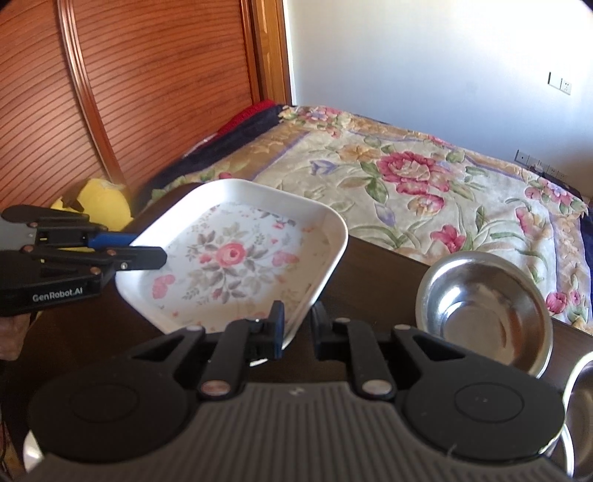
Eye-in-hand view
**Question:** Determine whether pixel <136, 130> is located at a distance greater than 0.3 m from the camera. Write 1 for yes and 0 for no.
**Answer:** 1

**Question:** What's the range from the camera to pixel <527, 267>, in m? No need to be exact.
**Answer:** About 0.51 m

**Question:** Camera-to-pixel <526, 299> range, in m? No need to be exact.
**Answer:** About 0.16 m

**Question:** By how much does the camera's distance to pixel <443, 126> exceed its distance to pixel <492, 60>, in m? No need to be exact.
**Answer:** About 0.46 m

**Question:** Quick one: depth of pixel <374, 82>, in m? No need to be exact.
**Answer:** About 1.48 m

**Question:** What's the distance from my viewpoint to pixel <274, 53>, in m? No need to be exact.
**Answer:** About 1.55 m

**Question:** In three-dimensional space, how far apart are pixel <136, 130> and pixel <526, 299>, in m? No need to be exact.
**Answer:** About 0.91 m

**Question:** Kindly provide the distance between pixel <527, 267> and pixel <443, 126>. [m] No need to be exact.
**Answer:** About 1.26 m

